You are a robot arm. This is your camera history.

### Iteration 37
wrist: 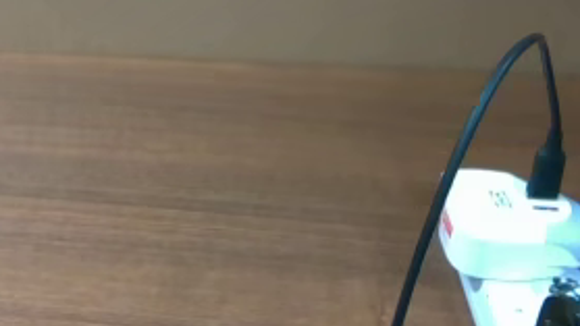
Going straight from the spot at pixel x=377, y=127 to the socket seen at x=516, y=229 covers 208 mm.

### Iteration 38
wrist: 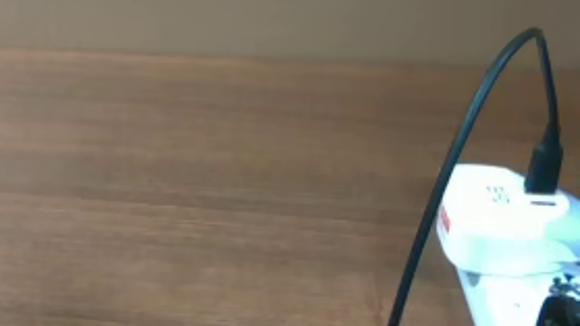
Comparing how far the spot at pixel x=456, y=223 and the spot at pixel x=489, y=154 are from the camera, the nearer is the spot at pixel x=456, y=223.
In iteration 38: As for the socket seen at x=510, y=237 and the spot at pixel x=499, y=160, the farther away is the spot at pixel x=499, y=160.
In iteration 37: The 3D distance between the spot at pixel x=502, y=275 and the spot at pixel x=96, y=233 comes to 226 mm.

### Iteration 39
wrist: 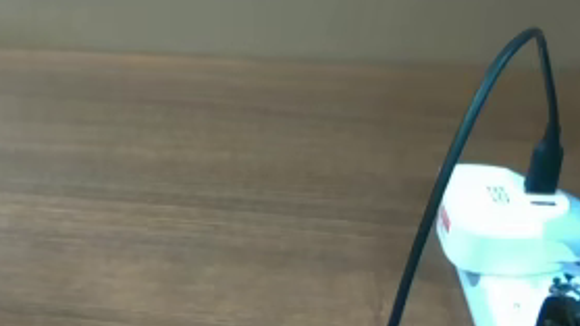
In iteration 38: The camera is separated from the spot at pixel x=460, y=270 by 385 mm.
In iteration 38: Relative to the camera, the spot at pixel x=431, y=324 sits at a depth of 366 mm.
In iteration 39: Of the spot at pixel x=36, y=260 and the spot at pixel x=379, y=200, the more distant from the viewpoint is the spot at pixel x=379, y=200.
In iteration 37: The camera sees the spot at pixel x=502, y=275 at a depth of 357 mm.
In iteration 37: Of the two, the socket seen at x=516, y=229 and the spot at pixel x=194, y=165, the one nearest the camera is the socket seen at x=516, y=229.
